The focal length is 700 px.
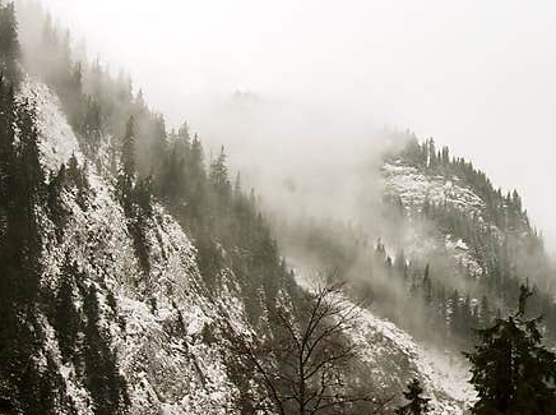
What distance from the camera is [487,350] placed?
2337cm

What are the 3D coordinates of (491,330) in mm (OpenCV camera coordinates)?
(7293, 4162, 23749)

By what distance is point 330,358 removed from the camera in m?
14.7

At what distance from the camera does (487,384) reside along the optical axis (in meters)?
23.1

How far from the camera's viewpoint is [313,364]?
1557 centimetres

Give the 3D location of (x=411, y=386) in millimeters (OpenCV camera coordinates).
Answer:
(5762, 7684, 30194)

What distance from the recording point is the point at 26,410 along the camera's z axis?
261ft

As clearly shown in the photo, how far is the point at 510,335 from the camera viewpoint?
905 inches

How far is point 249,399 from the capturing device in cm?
1459

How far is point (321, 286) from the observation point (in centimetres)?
1639

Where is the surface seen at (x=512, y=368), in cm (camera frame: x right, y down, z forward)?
(769, 526, 2290)

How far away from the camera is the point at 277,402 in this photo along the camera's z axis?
14.6 m
